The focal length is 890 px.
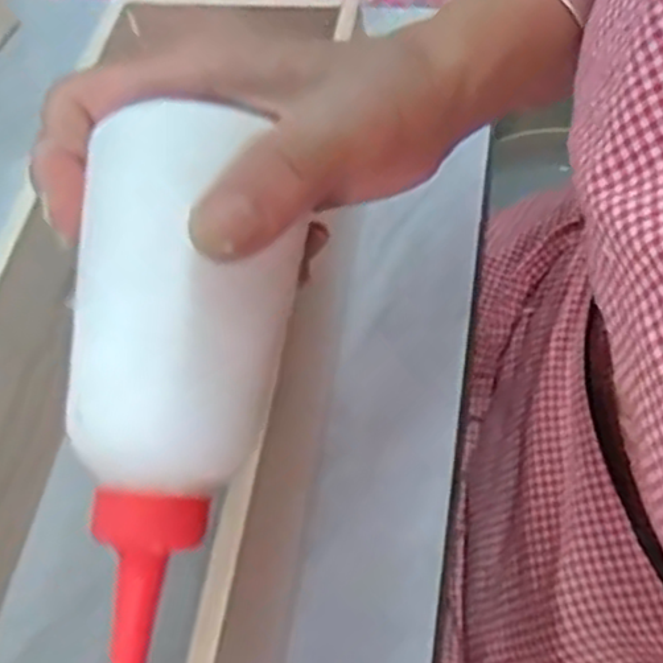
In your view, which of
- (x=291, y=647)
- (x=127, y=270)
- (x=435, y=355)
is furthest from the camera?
(x=435, y=355)

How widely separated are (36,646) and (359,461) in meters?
0.142

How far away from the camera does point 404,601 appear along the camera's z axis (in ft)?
1.201

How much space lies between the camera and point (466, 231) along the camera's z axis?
1.461 ft

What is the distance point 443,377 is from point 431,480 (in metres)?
0.047

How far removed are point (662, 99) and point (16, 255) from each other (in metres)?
0.255

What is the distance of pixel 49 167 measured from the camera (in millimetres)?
258

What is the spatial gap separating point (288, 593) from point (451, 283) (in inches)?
6.22

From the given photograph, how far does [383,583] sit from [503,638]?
5.9 cm

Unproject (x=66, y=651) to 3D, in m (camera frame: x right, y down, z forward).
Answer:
(-0.100, 0.121, 0.373)

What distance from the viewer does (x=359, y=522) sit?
0.379m

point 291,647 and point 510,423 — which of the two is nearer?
point 291,647

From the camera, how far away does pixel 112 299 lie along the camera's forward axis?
0.241 m

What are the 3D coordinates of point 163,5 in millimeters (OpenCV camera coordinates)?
(-85, -165, 442)

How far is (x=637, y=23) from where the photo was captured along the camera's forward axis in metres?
0.248

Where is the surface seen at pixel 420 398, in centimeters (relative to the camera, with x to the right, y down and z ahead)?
(4.0, 2.9, 39.9)

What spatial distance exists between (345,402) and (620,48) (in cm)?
20.8

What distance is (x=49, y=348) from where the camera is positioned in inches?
15.72

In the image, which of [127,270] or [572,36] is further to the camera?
[572,36]

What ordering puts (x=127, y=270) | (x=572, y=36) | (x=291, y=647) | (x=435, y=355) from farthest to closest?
(x=435, y=355), (x=291, y=647), (x=572, y=36), (x=127, y=270)

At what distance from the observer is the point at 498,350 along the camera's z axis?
48.0 centimetres

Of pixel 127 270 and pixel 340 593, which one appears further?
pixel 340 593

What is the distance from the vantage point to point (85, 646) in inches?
14.64
